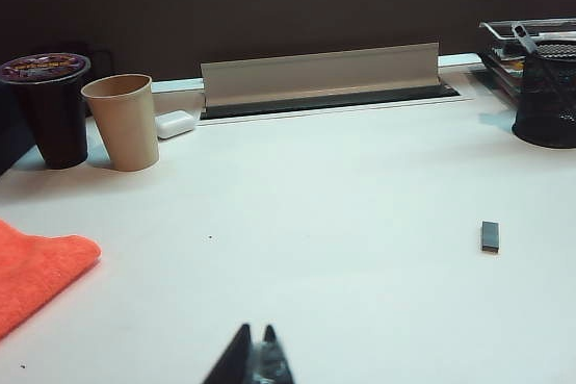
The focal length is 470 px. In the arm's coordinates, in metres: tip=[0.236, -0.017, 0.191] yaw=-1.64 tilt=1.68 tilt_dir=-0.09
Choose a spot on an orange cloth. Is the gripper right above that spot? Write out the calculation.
Orange cloth: pixel (15, 271)
Where the gripper would land: below the image
Error right in the image ≈ -0.232 m
Error up in the image ≈ 0.234 m
Image right, in the arm's axes = (cos(yaw), sin(yaw)) = (cos(-1.64), sin(-1.64)) = (-0.069, -0.998)
Image up, in the arm's axes = (-sin(yaw), cos(yaw)) = (0.998, -0.069)
Move = error right × image right + error up × image up = -0.232 × (-0.069, -0.998) + 0.234 × (0.998, -0.069) = (0.250, 0.215) m
Target = tip + move = (0.236, -0.017) + (0.250, 0.215) = (0.486, 0.198) m
Distance to move = √(0.250² + 0.215²) = 0.330 m
Lined up (within 0.02 m)? 0.330 ≥ 0.02, so no
